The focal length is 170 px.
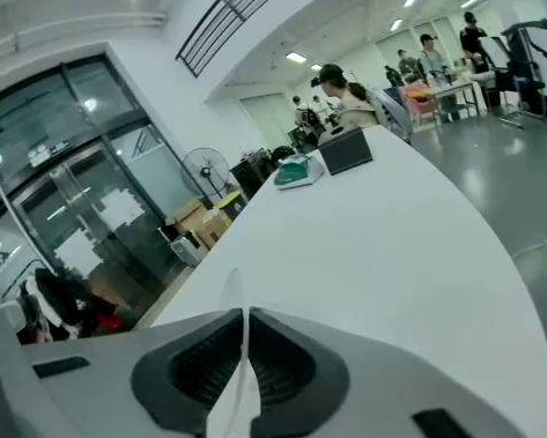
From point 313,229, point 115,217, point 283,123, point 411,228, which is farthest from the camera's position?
point 283,123

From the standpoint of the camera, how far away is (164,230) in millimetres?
2230

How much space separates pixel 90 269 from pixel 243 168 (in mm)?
2729

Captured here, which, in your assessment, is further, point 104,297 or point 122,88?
point 122,88

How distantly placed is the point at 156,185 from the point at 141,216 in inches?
23.44

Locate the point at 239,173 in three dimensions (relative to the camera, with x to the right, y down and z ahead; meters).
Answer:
(-0.564, -0.779, 2.908)

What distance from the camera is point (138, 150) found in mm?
2299

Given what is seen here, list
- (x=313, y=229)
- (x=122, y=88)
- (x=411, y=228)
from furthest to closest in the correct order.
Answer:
1. (x=122, y=88)
2. (x=313, y=229)
3. (x=411, y=228)

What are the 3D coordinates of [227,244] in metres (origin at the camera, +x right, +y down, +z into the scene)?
(-0.135, 0.076, 0.497)

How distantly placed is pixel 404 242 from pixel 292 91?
7367mm

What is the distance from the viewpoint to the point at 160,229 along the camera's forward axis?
83.43 inches

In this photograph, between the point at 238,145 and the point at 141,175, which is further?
the point at 238,145

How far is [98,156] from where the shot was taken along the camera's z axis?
1.744 metres

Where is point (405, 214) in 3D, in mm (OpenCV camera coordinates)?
(199, -8, 237)

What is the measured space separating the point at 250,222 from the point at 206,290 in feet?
0.844

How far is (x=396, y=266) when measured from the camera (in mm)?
184

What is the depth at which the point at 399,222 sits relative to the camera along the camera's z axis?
0.232 m

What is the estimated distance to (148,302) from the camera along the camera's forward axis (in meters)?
1.967

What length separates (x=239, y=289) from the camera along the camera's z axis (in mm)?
297

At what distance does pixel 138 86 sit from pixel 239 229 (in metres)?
3.498

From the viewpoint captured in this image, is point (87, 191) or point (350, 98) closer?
point (350, 98)

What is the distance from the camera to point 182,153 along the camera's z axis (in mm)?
2650

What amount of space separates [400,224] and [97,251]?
2847 mm
